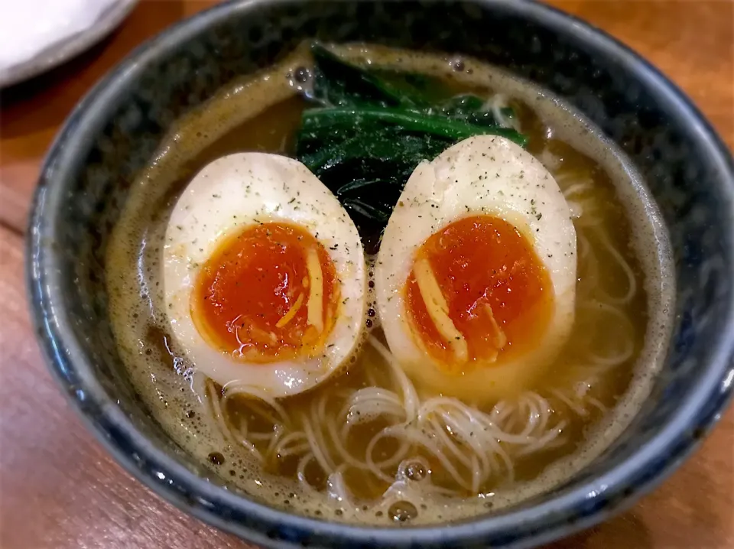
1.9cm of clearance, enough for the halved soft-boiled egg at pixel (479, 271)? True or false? False
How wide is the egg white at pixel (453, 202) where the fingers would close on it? 4.1cm
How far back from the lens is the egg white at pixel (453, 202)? 19.9cm
